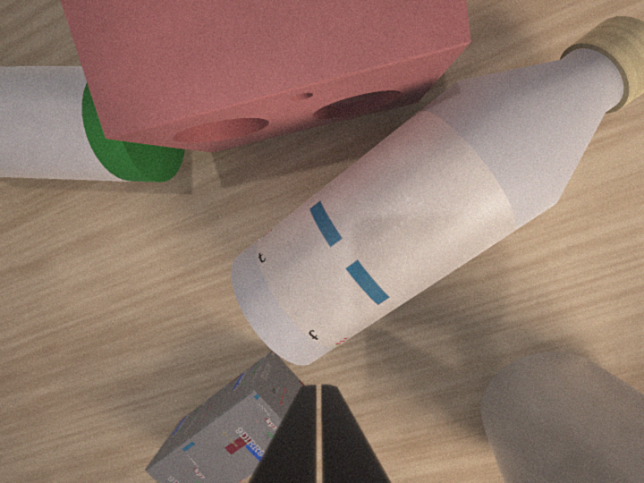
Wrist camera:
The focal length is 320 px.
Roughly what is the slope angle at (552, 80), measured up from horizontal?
41°
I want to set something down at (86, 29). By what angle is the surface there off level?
0°
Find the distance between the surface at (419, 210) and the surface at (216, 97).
7.3 centimeters
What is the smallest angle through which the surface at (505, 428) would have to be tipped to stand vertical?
5°
